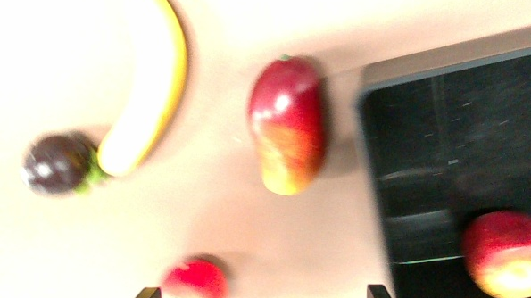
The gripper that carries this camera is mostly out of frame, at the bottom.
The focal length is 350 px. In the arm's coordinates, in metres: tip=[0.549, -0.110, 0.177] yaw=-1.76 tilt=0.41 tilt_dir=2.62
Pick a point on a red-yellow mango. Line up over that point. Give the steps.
Red-yellow mango: at (288, 126)
Going straight down, the gripper lands at: (297, 166)
Gap right in the picture ≈ -0.006 m
Gap up in the picture ≈ 0.037 m
Picture right, in the arm's axes = (cos(yaw), sin(yaw)) = (cos(-1.76), sin(-1.76)) = (-0.188, -0.982)
Picture up, in the arm's axes = (-sin(yaw), cos(yaw)) = (0.982, -0.188)
Move = gap right * picture right + gap up * picture up = -0.006 * (-0.188, -0.982) + 0.037 * (0.982, -0.188) = (0.037, -0.001) m
Target = tip + move = (0.549, -0.110) + (0.037, -0.001) = (0.586, -0.111) m
Distance to move = sqrt(0.037^2 + (-0.001)^2) = 0.037 m
Lined up to begin with (within 0.02 m)? 0.037 >= 0.02, so no
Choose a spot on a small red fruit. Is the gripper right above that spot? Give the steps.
Small red fruit: at (196, 289)
Going straight down, the gripper lands at: (297, 166)
Gap right in the picture ≈ -0.109 m
Gap up in the picture ≈ -0.154 m
Picture right, in the arm's axes = (cos(yaw), sin(yaw)) = (cos(-1.76), sin(-1.76)) = (-0.188, -0.982)
Picture up, in the arm's axes = (-sin(yaw), cos(yaw)) = (0.982, -0.188)
Move = gap right * picture right + gap up * picture up = -0.109 * (-0.188, -0.982) + (-0.154) * (0.982, -0.188) = (-0.131, 0.136) m
Target = tip + move = (0.549, -0.110) + (-0.131, 0.136) = (0.418, 0.026) m
Distance to move = sqrt((-0.131)^2 + 0.136^2) = 0.189 m
Lined up (within 0.02 m)? 0.189 >= 0.02, so no
